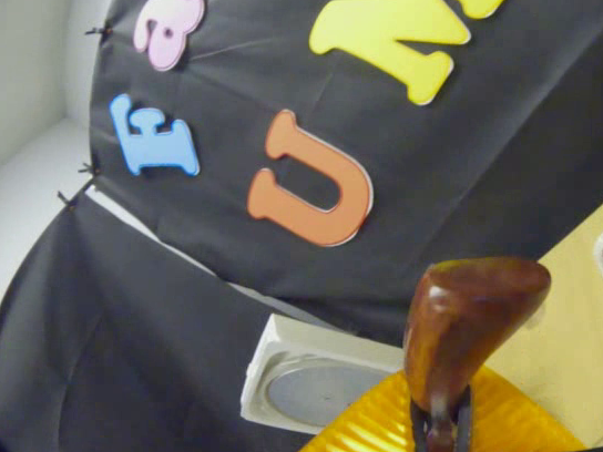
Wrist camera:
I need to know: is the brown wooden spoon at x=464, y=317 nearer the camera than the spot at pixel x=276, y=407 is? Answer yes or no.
yes
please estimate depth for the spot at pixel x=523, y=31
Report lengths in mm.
417 mm
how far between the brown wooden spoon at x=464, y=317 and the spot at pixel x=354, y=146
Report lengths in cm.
67.5 cm
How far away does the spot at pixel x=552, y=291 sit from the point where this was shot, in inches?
19.5 in
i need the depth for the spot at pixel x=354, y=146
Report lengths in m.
0.712 m
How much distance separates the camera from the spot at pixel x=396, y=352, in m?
0.334 m
